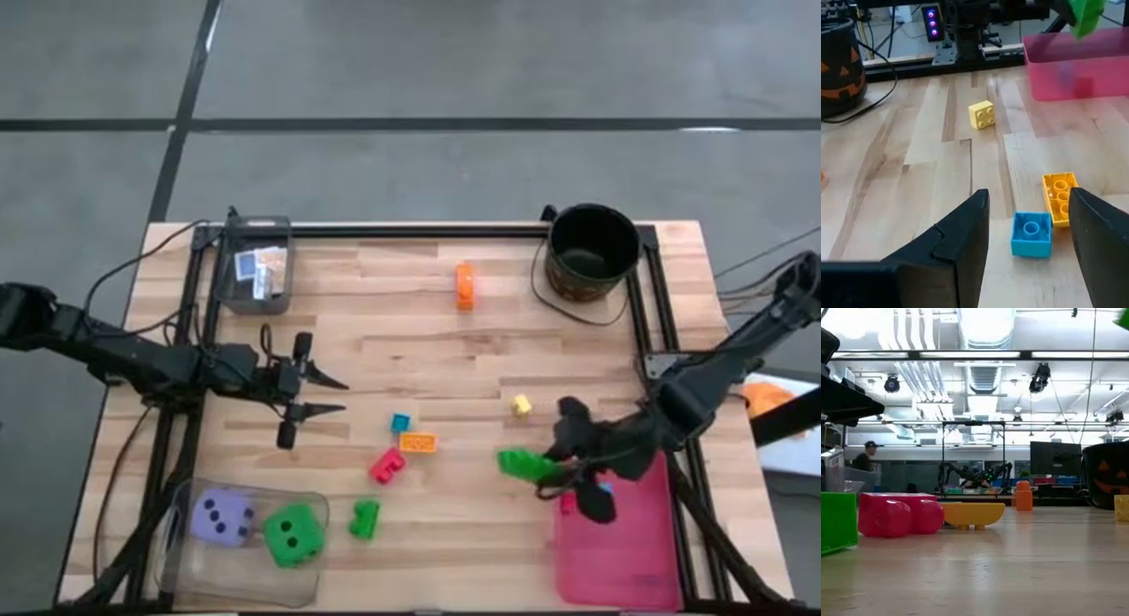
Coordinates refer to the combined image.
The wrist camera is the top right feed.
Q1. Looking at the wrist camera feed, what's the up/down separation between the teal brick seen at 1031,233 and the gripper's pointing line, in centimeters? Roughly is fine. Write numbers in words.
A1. Down nine centimetres.

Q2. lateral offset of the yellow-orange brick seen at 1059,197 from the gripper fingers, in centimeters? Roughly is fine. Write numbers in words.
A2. Right four centimetres.

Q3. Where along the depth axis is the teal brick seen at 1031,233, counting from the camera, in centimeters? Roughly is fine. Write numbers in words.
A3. Twenty-four centimetres.

